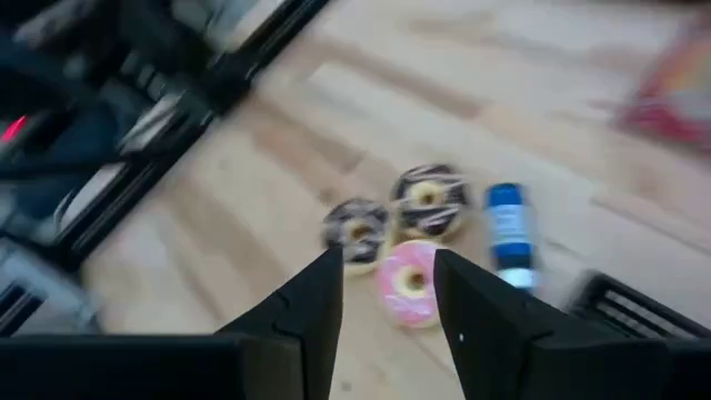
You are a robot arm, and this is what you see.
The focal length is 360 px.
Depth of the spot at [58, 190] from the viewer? 67.1 cm
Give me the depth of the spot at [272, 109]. 57.0 cm
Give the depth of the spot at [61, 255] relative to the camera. 54.8 cm
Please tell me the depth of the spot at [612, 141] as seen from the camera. 35.2 cm
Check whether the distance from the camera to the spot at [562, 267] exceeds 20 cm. Yes
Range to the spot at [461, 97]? 44.4 cm
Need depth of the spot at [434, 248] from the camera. 34.2 cm
